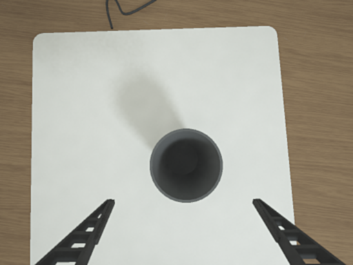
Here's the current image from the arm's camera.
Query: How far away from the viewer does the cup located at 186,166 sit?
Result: 0.282 m
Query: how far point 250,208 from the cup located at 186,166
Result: 0.125 m
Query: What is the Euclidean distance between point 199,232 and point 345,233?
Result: 0.240 m
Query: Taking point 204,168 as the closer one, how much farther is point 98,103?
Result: 0.050 m
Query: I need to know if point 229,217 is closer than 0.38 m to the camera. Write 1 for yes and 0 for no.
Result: 1
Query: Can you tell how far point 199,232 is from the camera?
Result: 0.278 m
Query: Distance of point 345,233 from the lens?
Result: 0.283 m
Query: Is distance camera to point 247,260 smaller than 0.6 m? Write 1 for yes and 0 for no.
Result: 1
